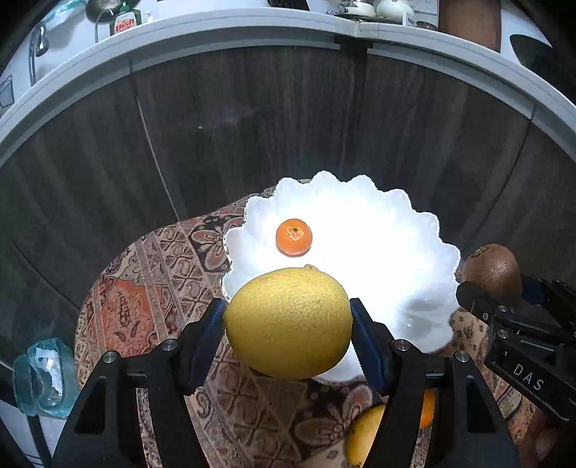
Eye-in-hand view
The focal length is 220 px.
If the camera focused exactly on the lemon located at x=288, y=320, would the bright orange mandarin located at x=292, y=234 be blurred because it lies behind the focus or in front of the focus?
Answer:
Behind the focus.
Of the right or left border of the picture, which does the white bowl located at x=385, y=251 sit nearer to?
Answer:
Right.
